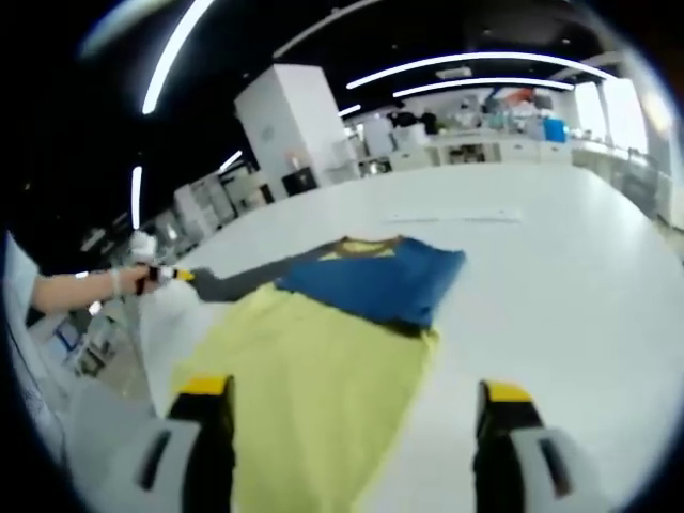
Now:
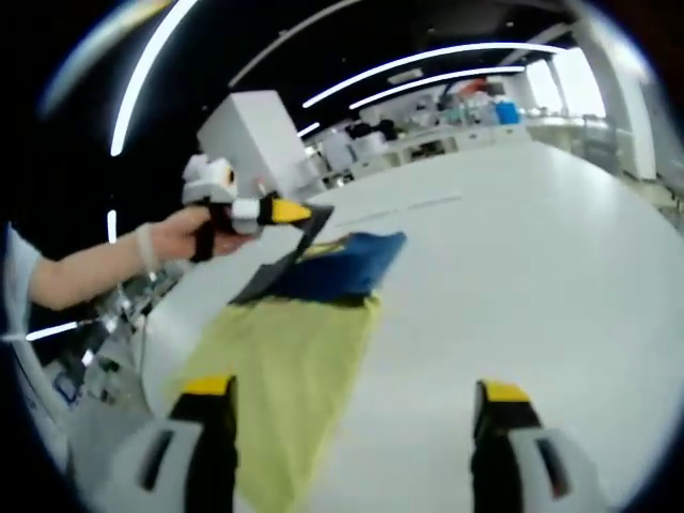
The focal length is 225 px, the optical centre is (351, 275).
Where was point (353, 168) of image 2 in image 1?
[392, 157]
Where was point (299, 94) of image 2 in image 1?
[344, 74]
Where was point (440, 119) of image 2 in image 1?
[483, 121]
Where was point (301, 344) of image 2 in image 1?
[341, 368]
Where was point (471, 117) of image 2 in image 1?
[514, 125]
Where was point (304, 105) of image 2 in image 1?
[348, 86]
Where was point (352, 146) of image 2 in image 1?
[393, 135]
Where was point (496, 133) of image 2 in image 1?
[542, 149]
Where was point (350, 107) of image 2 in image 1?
[394, 94]
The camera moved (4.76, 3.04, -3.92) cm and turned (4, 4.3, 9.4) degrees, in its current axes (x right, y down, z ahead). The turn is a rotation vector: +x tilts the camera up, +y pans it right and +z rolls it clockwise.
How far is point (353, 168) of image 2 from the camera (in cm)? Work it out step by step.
Match in image 1: (392, 157)
Lens distortion: too large to triangulate
Depth ≈ 225.8 cm
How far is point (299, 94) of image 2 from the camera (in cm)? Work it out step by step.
Match in image 1: (344, 74)
Lens distortion: too large to triangulate
Depth ≈ 374.2 cm
